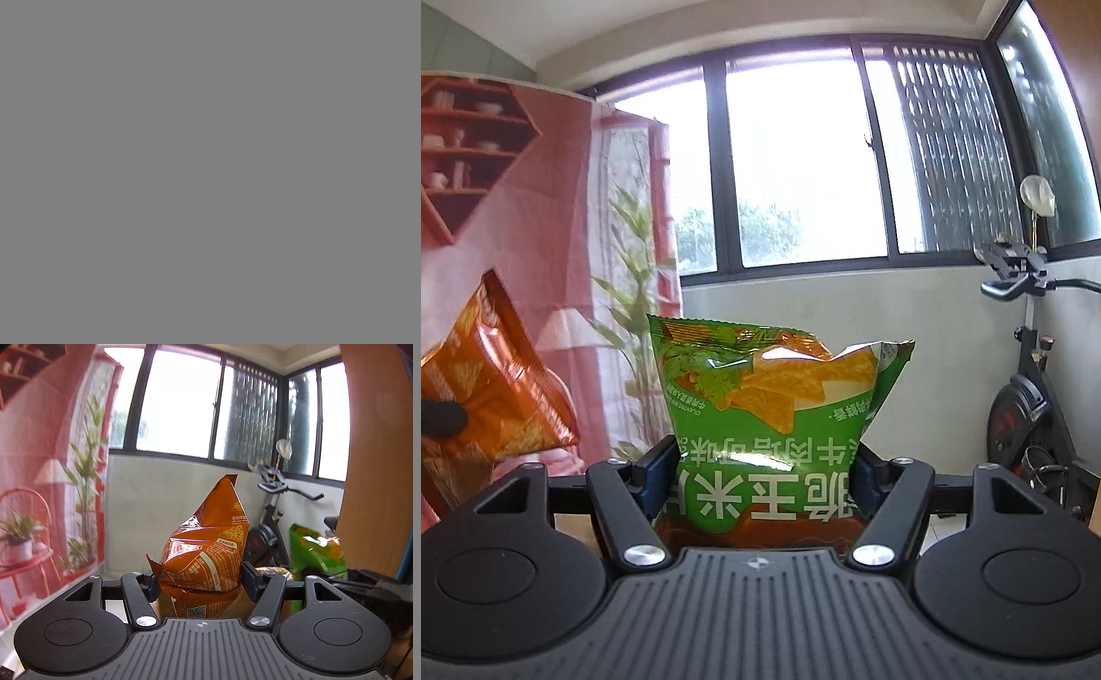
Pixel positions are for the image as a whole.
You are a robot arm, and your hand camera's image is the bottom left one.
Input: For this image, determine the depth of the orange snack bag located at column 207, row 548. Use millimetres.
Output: 120 mm
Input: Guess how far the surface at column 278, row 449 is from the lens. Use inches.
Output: 64.9 in
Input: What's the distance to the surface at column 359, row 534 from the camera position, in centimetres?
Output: 45.2 cm
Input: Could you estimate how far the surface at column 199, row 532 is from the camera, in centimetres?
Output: 13.3 cm
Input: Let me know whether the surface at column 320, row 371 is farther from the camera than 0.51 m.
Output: yes
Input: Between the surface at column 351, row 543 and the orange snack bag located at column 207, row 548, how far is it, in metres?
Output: 0.588 m
